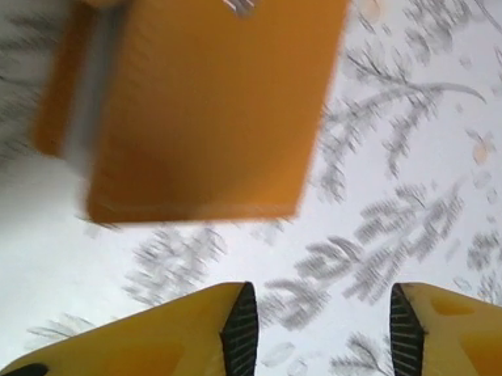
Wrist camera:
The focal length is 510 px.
Operator: In the approach direction, what's the distance between the fingertips and the card holder at (219, 26)?
a. 5.3cm
b. 3.7cm
Robot: b
Operator: How far do you have to raise or lower the gripper, in its own frame, to point straight at the card holder at (219, 26)?
a. 4.2cm down
b. 4.2cm up
Robot: b
Operator: can u tell if the card holder at (219, 26) is left or right of gripper
a. right
b. left
Robot: b
